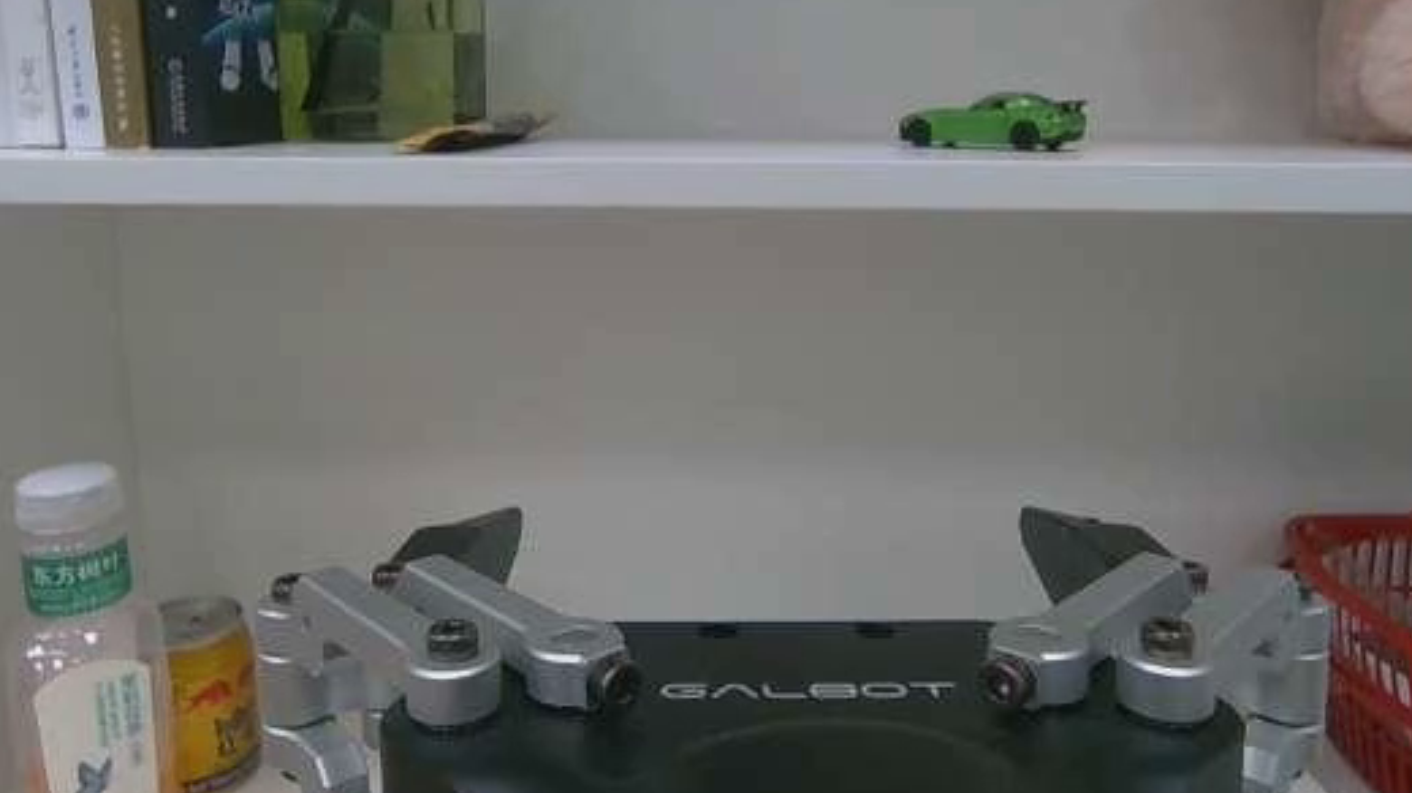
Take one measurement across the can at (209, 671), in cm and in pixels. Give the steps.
Physical size ≈ 9.8 cm
Opposite edges: (202, 599), (221, 785)
Size in the image = sqrt((221 - 202)^2 + (785 - 599)^2) = 187 px
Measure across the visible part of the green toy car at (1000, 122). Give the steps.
Physical size ≈ 8.1 cm
Opposite edges: (900, 122), (1087, 122)
Size in the image = 1087 - 900 = 187 px
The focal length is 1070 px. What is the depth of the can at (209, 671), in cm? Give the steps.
Depth = focal length * physical size / size in the image = 1070 * 9.8 / 187 = 56.1 cm
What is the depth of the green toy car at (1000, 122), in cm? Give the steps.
Depth = focal length * physical size / size in the image = 1070 * 8.1 / 187 = 46.3 cm
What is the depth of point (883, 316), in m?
0.649
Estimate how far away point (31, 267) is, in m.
0.577
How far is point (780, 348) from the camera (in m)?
0.655
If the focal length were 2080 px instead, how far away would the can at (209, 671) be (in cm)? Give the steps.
Depth = focal length * physical size / size in the image = 2080 * 9.8 / 187 = 109.0 cm
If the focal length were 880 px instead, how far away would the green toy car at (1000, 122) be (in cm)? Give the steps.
Depth = focal length * physical size / size in the image = 880 * 8.1 / 187 = 38.1 cm
